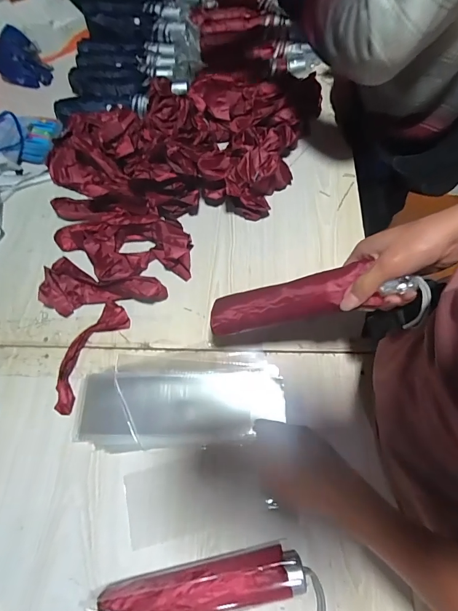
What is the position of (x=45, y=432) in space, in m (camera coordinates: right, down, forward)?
(-0.270, 0.187, 0.516)

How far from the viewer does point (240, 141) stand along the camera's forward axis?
64.1 centimetres

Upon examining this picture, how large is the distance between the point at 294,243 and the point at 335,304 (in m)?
0.257

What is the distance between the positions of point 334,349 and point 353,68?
1.287 feet

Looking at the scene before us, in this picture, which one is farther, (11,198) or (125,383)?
(11,198)

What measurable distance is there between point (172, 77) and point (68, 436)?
2.460ft

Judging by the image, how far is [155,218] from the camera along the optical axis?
1.991 ft

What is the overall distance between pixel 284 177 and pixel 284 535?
1.906 feet

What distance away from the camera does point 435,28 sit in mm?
438

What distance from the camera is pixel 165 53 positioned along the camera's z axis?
805 mm

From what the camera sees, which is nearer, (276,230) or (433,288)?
(433,288)

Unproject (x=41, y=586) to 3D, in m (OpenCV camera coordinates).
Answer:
(-0.238, 0.356, 0.440)

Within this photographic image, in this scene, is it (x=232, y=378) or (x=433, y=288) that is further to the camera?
(x=232, y=378)

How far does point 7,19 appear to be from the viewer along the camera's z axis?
87.0 cm

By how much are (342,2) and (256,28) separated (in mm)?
439

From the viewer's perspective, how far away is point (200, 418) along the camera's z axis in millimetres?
506

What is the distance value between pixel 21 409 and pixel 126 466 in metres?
0.187

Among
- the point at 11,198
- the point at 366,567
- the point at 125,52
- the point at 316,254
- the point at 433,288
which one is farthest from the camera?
the point at 125,52

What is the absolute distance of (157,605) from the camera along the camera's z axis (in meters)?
0.384

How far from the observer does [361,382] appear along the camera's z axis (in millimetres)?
524

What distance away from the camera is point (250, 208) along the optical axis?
62.9 cm

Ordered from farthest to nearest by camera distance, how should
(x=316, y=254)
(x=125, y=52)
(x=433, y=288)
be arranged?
(x=125, y=52), (x=316, y=254), (x=433, y=288)

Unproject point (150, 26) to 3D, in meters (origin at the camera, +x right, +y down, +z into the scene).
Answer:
(-0.174, -0.619, 0.794)
